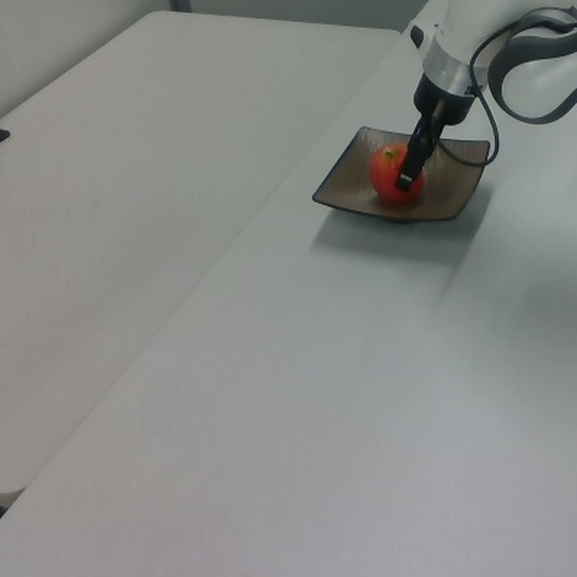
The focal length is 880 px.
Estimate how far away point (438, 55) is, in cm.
106.2
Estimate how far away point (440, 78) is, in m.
1.07
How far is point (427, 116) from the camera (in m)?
1.12
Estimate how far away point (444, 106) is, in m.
1.11
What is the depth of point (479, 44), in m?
1.03
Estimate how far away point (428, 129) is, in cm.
113.7
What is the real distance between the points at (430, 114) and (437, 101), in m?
0.02
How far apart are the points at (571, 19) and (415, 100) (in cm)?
23.2
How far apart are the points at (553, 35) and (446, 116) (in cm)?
20.9
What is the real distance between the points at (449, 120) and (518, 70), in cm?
19.5
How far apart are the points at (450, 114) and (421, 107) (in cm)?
3.9
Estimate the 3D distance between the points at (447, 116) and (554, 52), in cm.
22.0
